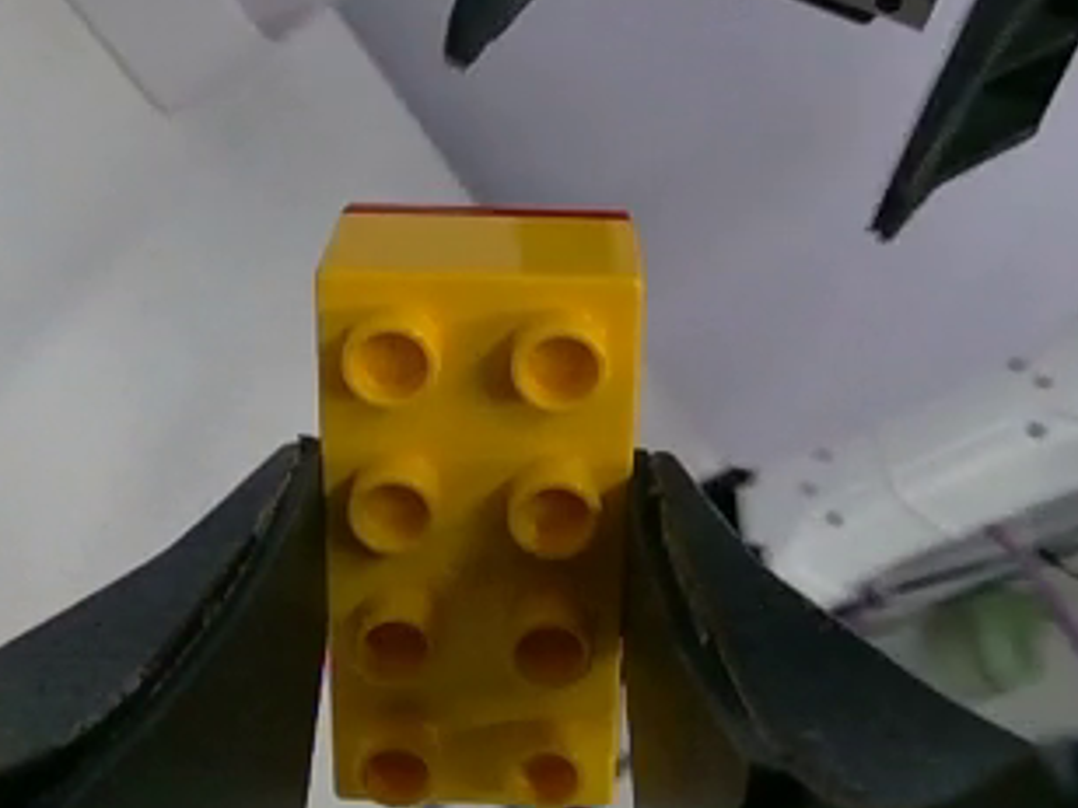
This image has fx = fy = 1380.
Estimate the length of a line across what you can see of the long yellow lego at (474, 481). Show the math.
Physical size ≈ 6.5 cm
Opposite edges: (467, 804), (481, 209)
Apparent size = √((481 − 467)² + (804 − 209)²) = 595 px
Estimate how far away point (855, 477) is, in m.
0.618
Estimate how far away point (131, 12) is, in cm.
61.5
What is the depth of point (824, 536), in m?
0.621
